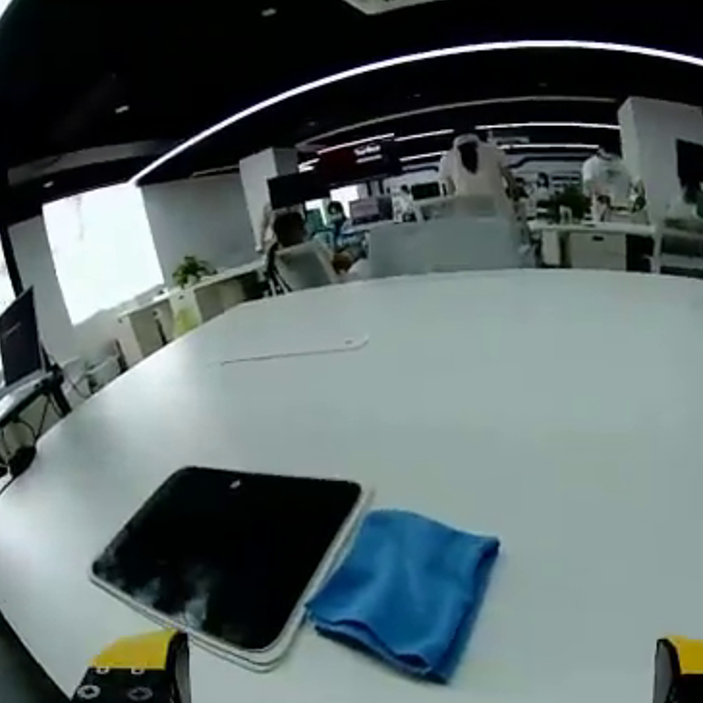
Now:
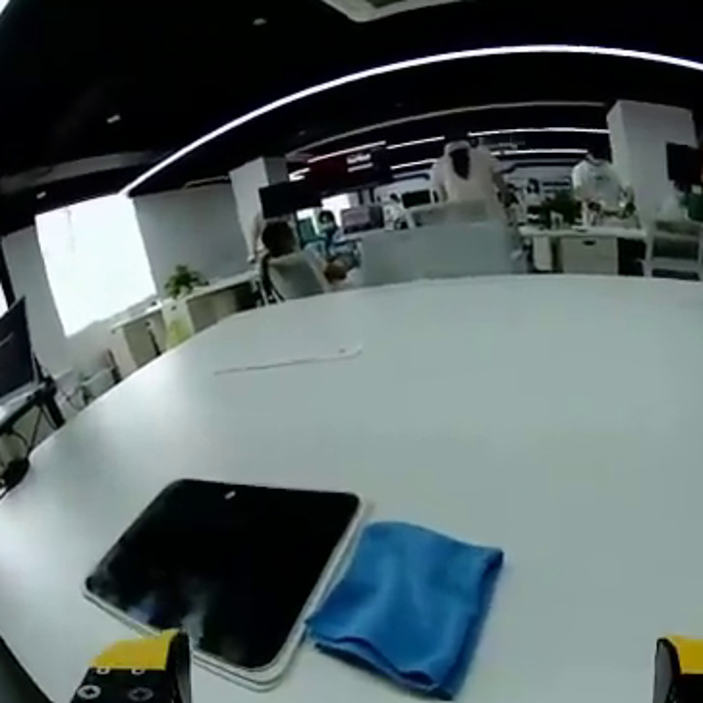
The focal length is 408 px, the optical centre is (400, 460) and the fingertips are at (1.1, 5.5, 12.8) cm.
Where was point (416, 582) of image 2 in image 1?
[413, 568]
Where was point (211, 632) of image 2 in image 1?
[213, 615]
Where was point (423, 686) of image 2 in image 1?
[418, 669]
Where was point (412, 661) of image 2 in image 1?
[407, 644]
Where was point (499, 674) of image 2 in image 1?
[496, 663]
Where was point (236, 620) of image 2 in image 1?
[238, 605]
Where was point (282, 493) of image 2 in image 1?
[286, 481]
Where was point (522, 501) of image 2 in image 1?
[520, 492]
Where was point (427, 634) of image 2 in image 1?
[423, 619]
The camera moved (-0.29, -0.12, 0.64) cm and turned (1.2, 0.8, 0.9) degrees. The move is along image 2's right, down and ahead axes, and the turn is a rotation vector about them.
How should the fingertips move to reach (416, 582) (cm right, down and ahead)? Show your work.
Match in image 1: (413, 568)
Lens distortion: small
With the camera's turn undone = (413, 568) rotated by (-1.2, -0.8, -0.9) degrees = (409, 577)
Shift in x = 409 − 416 = -7 px, too small to triangulate
Depth by eye ≈ 21.9 cm
Right of the camera ≈ 0.9 cm
Down from the camera ≈ 6.8 cm
From the fingertips = (right, down, depth) − fingertips = (0.9, 6.8, 21.9) − (1.1, 5.5, 12.8) = (-0.2, 1.3, 9.1) cm
Is that point where the fingertips would close? no
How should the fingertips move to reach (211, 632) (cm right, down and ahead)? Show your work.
Match in image 1: (213, 615)
Lens distortion: too large to triangulate
Depth by eye ≈ 21.9 cm
Right of the camera ≈ -11.8 cm
Down from the camera ≈ 10.8 cm
From the fingertips = (right, down, depth) − fingertips = (-11.8, 10.8, 21.9) − (1.1, 5.5, 12.8) = (-12.9, 5.3, 9.1) cm
Is that point where the fingertips would close? no
